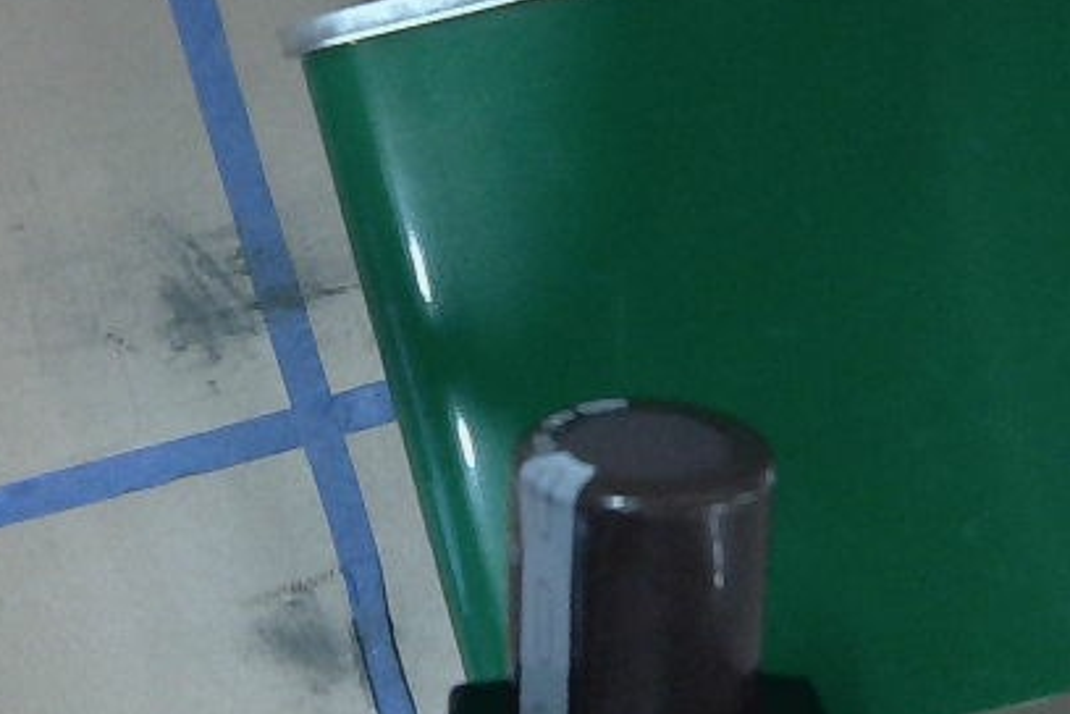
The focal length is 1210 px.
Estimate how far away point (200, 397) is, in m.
0.291
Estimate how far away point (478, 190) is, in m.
0.216
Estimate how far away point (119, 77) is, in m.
0.278
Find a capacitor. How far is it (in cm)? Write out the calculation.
Position in the image: (641, 526)
Edge pixels: (513, 640), (759, 655)
Size in the image = √((759 − 513)² + (655 − 640)²) = 246 px
Real size ≈ 2.8 cm
Depth = focal length × real size ÷ size in the image = 1210 × 2.8 ÷ 246 = 13.8 cm
